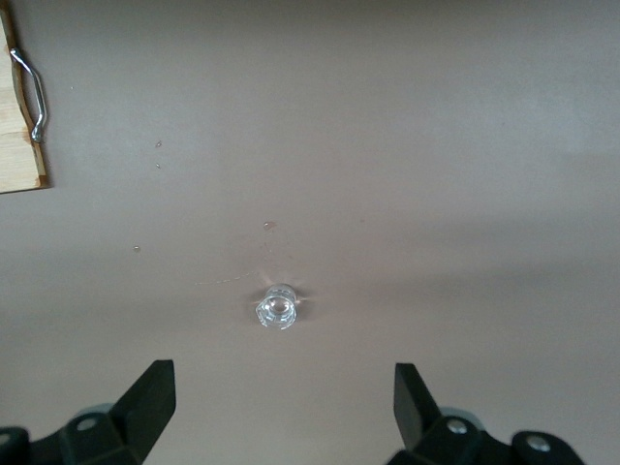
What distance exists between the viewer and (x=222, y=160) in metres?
0.510

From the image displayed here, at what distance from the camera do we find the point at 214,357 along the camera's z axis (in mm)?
559

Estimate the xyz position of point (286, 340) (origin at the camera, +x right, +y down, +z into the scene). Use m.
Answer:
(-0.039, 0.157, 0.554)

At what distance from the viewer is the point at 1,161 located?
49.5 centimetres

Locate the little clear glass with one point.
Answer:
[276, 307]

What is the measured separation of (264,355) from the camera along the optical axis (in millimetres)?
558

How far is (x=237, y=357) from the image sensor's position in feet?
1.834

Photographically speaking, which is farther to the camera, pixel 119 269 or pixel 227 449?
pixel 227 449

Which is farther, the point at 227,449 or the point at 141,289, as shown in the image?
the point at 227,449

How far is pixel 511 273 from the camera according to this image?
0.536 m

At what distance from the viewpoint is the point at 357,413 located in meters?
0.573

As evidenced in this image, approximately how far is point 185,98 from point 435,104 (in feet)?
1.092

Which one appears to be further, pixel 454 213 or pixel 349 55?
pixel 454 213

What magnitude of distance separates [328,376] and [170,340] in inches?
9.57

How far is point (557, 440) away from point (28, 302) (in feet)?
2.168

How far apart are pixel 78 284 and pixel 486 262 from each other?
590 mm

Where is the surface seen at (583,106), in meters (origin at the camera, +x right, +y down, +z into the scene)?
(0.363, -0.172, 0.498)

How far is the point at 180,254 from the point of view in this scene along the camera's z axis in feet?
1.748
